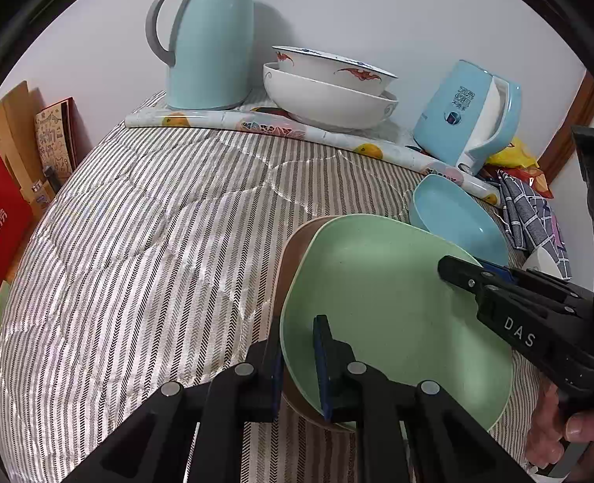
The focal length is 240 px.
- Compare the depth of the green square plate at (x=380, y=303) and the blue kettle at (x=466, y=115); which is closer to the camera?
- It's the green square plate.
- the camera and the spot at (x=104, y=299) more than 20 cm apart? (Y/N)
- N.
- Depth estimate for the blue square plate at (x=455, y=221), please.
- I'd say 24.9 cm.
- At what distance from the camera does the brown plate at (x=292, y=245) appear?
- About 15.0 cm.
- what depth is the spot at (x=314, y=431) at
- 10.7 cm, roughly.
- What depth does the camera see the spot at (x=374, y=423) at?
- 5.0 cm from the camera.
